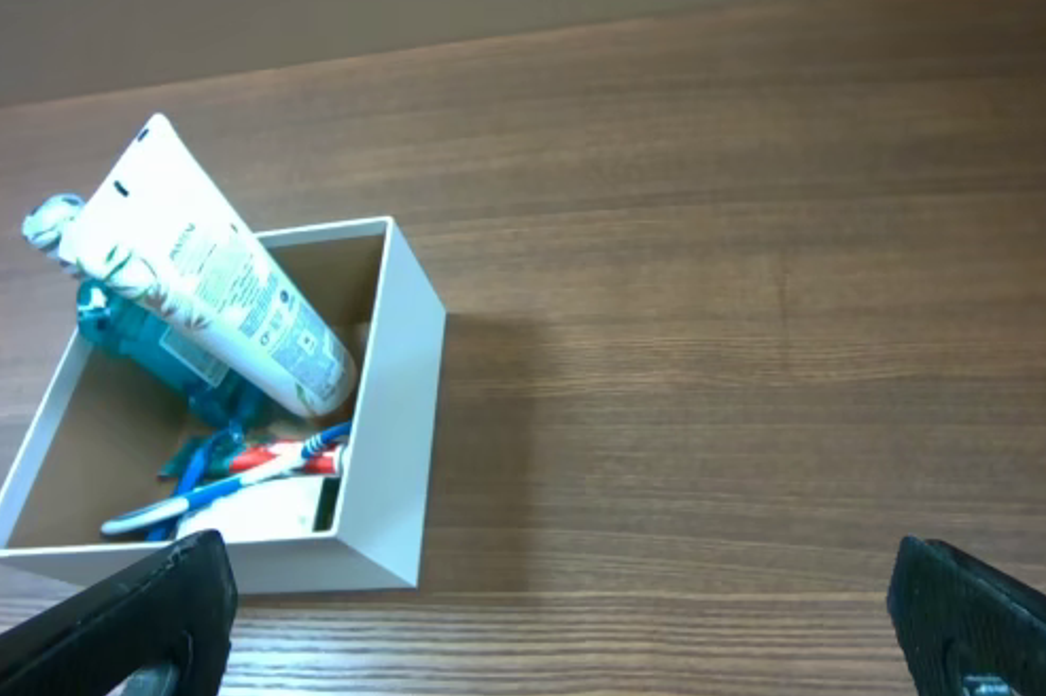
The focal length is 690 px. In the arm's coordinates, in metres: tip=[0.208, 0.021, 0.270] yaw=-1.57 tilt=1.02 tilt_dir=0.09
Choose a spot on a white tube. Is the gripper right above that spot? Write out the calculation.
White tube: at (158, 238)
Where the gripper would land: below the image
Gap right in the image ≈ -0.202 m
Gap up in the image ≈ 0.164 m
Image right, in the arm's axes = (cos(yaw), sin(yaw)) = (cos(-1.57), sin(-1.57)) = (0.001, -1.000)
Image up, in the arm's axes = (-sin(yaw), cos(yaw)) = (1.000, 0.001)
Move = gap right * image right + gap up * image up = -0.202 * (0.001, -1.000) + 0.164 * (1.000, 0.001) = (0.164, 0.202) m
Goal = tip + move = (0.208, 0.021) + (0.164, 0.202) = (0.372, 0.223) m
Distance to move = sqrt(0.164^2 + 0.202^2) = 0.260 m
Lined up (within 0.02 m)? 0.260 >= 0.02, so no
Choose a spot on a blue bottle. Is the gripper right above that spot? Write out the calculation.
Blue bottle: at (115, 323)
Where the gripper would land: below the image
Gap right in the image ≈ -0.271 m
Gap up in the image ≈ 0.165 m
Image right, in the arm's axes = (cos(yaw), sin(yaw)) = (cos(-1.57), sin(-1.57)) = (0.001, -1.000)
Image up, in the arm's axes = (-sin(yaw), cos(yaw)) = (1.000, 0.001)
Move = gap right * image right + gap up * image up = -0.271 * (0.001, -1.000) + 0.165 * (1.000, 0.001) = (0.165, 0.271) m
Goal = tip + move = (0.208, 0.021) + (0.165, 0.271) = (0.373, 0.292) m
Distance to move = sqrt(0.165^2 + 0.271^2) = 0.317 m
Lined up (within 0.02 m)? 0.317 >= 0.02, so no
